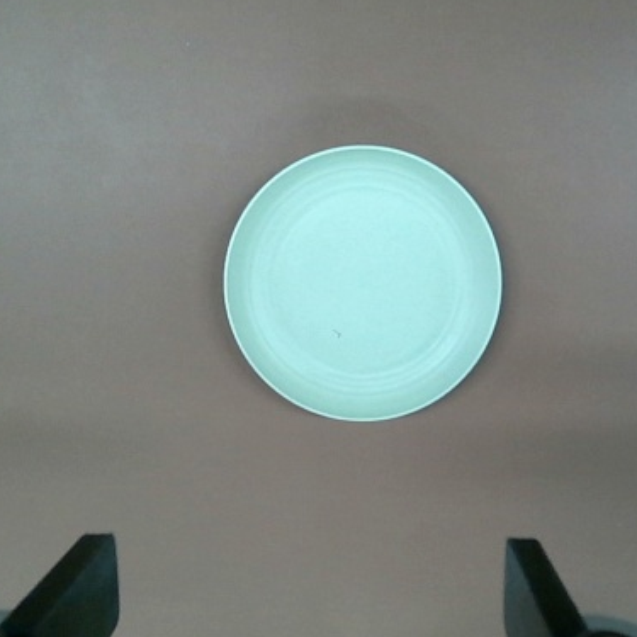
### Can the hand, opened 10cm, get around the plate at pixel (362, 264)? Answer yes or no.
no

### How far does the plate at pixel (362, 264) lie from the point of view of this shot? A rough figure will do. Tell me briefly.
I'd estimate 56cm.

